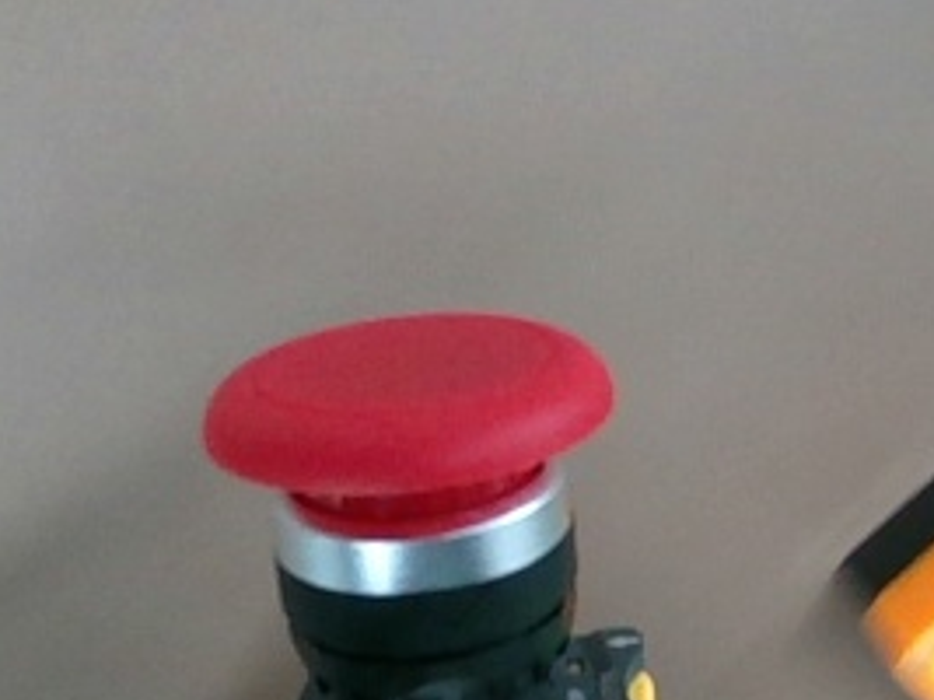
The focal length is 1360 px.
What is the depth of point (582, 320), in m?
0.424
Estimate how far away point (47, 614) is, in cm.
43.3
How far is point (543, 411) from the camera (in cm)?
12.9
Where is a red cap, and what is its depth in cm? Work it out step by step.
Position in the image: (414, 421)
Opposite edges: (204, 423), (599, 423)
Span in pixels = 599 - 204 = 395 px
True span ~ 3.9 cm
Distance from the camera = focal length * true span / span in pixels = 1360 * 3.9 / 395 = 13.4 cm
